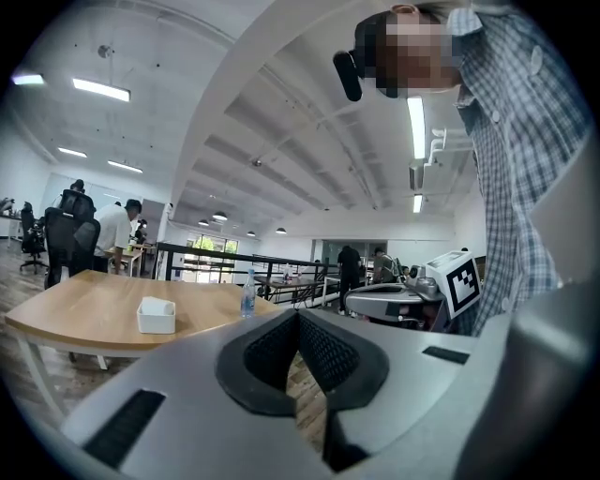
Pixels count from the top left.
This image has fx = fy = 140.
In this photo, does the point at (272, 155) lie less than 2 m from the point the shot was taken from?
No.
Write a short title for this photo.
Gripper's view of a busy open workspace
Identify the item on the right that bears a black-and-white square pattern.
It is a white box-like object with a printed fiducial marker on it.
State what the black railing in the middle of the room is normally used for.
It is normally used as a barrier to keep people from falling over an edge.
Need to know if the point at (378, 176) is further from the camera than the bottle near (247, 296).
Yes.
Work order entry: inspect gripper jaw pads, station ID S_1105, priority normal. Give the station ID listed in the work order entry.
S_1105
